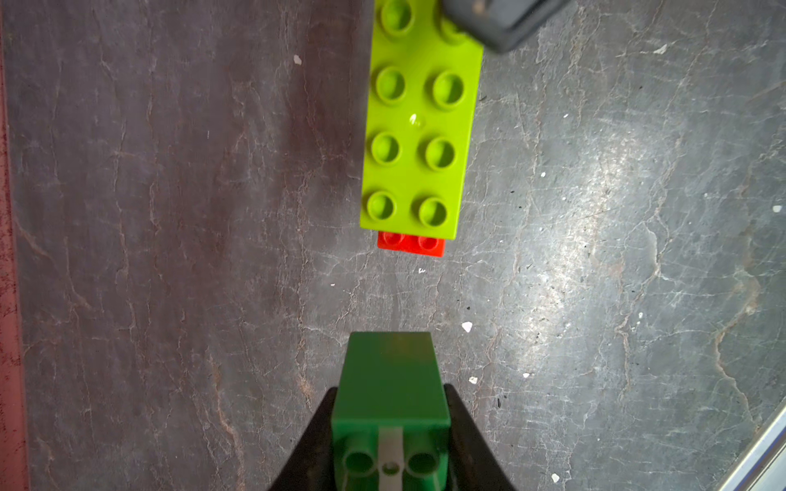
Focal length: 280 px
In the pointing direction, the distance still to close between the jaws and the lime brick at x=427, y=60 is 2.8 cm.
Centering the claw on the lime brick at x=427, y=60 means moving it 1.0 cm right and 9.6 cm up.
